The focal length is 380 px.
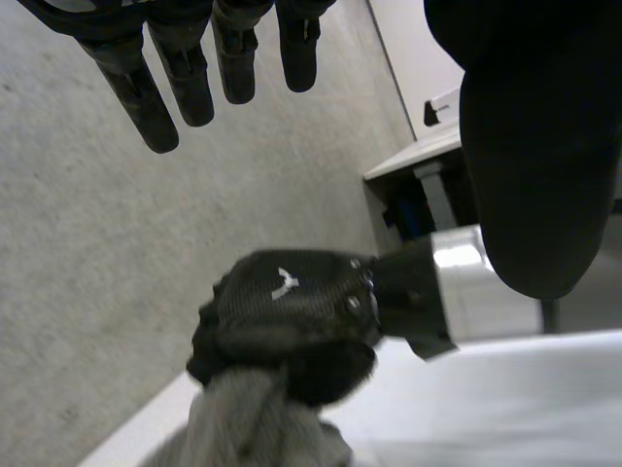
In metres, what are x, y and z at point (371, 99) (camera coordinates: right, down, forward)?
(0.329, -0.754, 2.096)

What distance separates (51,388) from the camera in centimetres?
58.3

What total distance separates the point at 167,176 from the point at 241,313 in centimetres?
72.4

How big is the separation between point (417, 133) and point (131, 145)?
2.077 meters

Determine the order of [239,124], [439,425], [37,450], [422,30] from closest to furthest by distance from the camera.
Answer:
1. [439,425]
2. [37,450]
3. [239,124]
4. [422,30]

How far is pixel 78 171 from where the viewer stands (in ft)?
2.280

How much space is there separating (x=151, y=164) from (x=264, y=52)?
70.2 cm

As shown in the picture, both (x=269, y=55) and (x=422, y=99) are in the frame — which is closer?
(x=269, y=55)

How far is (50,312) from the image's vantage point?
23.83 inches

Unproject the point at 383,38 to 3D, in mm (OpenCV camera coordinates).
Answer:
(453, -1257, 2404)

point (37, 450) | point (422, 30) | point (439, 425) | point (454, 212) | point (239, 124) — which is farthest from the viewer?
point (422, 30)

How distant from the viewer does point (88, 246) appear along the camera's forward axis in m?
0.680

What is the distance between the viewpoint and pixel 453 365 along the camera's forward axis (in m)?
0.452

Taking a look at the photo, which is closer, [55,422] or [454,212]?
[55,422]

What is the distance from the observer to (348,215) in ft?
5.089

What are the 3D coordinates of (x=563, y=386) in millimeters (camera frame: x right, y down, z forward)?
(240, 143, 360)

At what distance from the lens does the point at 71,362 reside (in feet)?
2.014

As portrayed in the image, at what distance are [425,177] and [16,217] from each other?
1.402 metres

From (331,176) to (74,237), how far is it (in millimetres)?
1005

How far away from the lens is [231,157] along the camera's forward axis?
1.049 meters

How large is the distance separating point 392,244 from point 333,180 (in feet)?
1.793

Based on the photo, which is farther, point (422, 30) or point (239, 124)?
point (422, 30)

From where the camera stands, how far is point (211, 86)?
1.043 meters
